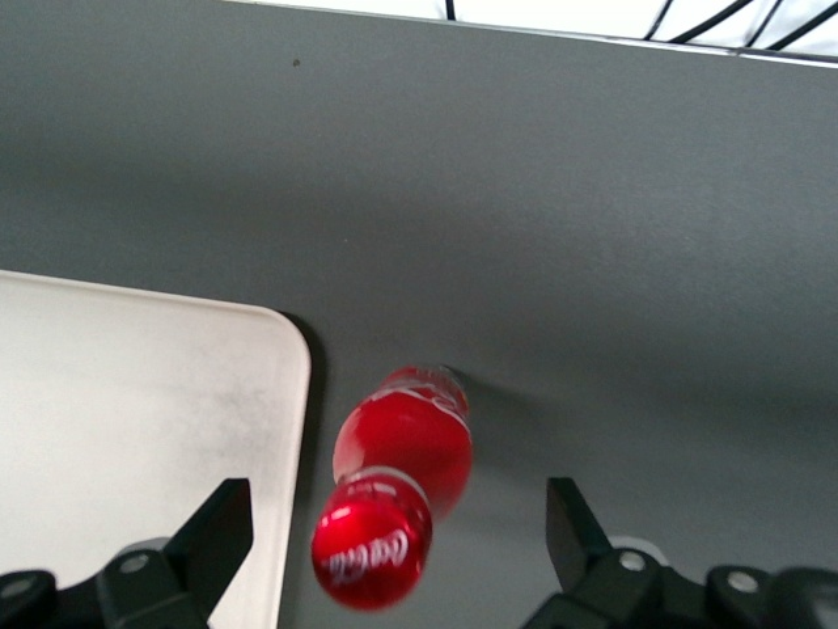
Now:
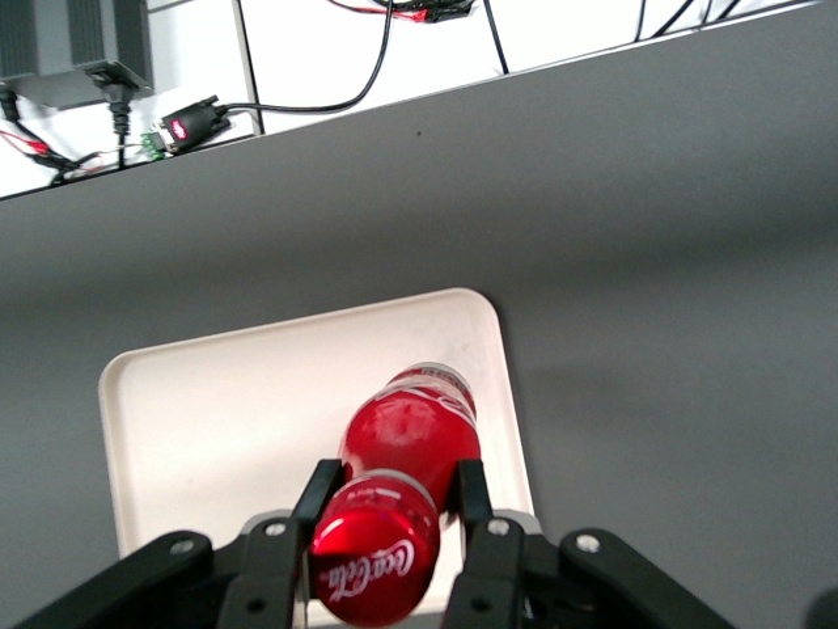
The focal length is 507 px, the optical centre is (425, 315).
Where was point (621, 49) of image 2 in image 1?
[622, 42]
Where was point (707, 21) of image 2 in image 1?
[754, 47]
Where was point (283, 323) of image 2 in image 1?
[14, 271]
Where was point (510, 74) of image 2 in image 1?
[455, 21]
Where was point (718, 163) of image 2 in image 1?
[693, 255]
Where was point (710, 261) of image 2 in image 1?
[632, 388]
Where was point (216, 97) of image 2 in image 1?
out of view
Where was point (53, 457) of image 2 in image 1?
out of view
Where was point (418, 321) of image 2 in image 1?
[205, 334]
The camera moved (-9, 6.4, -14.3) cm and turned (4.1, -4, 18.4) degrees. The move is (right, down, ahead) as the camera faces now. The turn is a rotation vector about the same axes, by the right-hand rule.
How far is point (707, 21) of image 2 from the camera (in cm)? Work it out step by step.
In image 1: (754, 47)
Lens distortion: small
With the camera's turn undone = (754, 47) rotated by (-4.1, 4, -18.4) degrees = (693, -13)
Disparity in y = -13 − 21 = -34 px
Pixels from centre = -13 − 315 = -328 px
Depth = (focal length × move down − pixels from centre × move ahead) ÷ disparity = (507 × 6.4 − (-328) × (-14.3)) ÷ (-34) = (3244.8 − 4690.4) ÷ (-34) = -1445.6 ÷ (-34) = 42.5 cm
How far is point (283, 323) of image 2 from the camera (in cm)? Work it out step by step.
In image 1: (14, 271)
Lens distortion: small
With the camera's turn undone = (14, 271) rotated by (-4.1, 4, -18.4) degrees = (79, 428)
Disparity in x = 79 − 283 = -204 px
Pixels from centre = 79 − 425 = -346 px
Depth = (focal length × move right − pixels from centre × move ahead) ÷ disparity = (507 × (-9) − (-346) × (-14.3)) ÷ (-204) = (-4563 − 4947.8) ÷ (-204) = -9510.8 ÷ (-204) = 46.6 cm
